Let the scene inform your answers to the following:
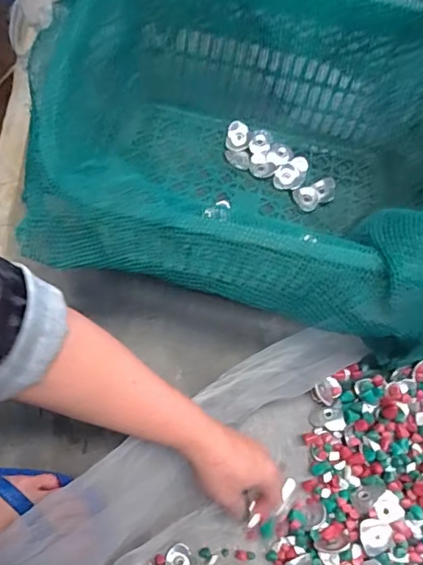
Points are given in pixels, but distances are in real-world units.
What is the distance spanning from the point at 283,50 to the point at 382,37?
0.365ft

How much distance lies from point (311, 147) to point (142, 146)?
235 mm

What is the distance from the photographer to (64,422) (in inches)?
20.86

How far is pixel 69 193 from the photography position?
18.48 inches

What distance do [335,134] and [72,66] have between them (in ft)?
1.214

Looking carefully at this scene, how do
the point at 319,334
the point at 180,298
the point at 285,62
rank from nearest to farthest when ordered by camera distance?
the point at 319,334 < the point at 180,298 < the point at 285,62

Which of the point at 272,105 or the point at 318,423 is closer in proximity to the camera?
the point at 318,423

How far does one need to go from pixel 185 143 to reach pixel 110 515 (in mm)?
509

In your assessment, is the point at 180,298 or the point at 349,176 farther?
the point at 349,176

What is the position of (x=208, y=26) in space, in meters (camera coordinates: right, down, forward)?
(-0.013, -0.286, 0.699)

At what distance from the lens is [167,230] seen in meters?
0.481

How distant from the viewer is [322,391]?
587 mm

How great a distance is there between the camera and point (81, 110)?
601mm

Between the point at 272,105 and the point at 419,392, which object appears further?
the point at 272,105

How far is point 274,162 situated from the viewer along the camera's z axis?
74.4cm

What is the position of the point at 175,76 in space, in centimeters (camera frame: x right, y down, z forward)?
(-5.5, -25.0, 74.2)

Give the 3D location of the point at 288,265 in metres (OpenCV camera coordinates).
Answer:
(0.068, -0.007, 0.497)

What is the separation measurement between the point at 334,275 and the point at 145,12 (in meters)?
0.408

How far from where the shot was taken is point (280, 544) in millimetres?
495

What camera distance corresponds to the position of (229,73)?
0.739m

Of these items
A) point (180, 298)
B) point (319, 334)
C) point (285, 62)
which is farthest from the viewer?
point (285, 62)

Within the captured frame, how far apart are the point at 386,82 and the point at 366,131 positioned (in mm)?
61

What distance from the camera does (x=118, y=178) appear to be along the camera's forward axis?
1.685 feet
